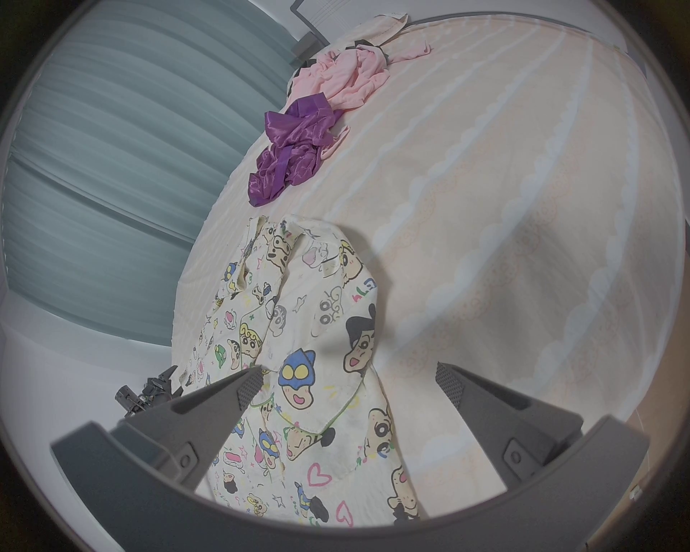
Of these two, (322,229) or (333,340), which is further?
(322,229)

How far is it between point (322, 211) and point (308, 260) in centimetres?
6.9

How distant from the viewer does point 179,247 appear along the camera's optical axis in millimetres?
1249

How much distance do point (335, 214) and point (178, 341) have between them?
960 millimetres

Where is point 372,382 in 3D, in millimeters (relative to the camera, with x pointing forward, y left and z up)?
(128, -22, -79)

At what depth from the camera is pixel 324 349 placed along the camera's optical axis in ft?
0.42

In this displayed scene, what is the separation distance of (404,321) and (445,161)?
0.494 ft

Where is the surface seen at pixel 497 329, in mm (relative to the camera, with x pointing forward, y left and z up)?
(91, -94, -32)

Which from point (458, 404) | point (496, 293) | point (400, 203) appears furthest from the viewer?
point (400, 203)

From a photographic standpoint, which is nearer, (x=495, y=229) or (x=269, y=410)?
(x=495, y=229)

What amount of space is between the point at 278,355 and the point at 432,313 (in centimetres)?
16.8

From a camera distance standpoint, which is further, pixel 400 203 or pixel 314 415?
pixel 400 203

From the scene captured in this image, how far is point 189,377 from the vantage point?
1.349 ft

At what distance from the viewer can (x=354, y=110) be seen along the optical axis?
0.28 m

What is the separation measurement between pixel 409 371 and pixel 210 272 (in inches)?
23.70

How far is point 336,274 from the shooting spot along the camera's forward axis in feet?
0.57

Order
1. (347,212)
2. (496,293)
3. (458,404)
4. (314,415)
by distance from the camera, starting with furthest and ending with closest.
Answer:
(347,212) > (314,415) > (496,293) > (458,404)

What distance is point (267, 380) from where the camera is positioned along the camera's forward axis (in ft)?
0.62

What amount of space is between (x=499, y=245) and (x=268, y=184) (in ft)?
1.15

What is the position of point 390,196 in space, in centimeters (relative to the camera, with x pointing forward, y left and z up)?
(17.1, -4.5, 8.0)

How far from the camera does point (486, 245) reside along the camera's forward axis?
0.11 metres

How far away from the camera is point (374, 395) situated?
4.80 inches

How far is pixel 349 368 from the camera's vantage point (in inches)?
5.08
